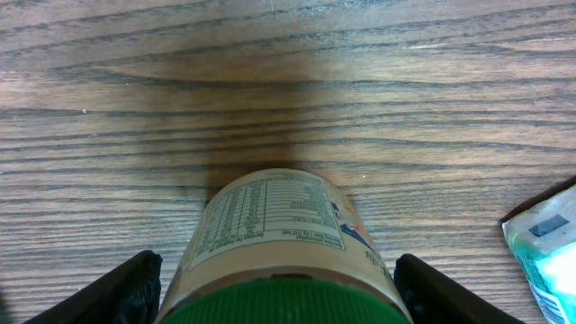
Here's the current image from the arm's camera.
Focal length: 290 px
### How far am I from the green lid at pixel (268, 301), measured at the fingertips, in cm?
3.8 cm.

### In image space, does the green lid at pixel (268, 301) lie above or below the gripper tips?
Below.

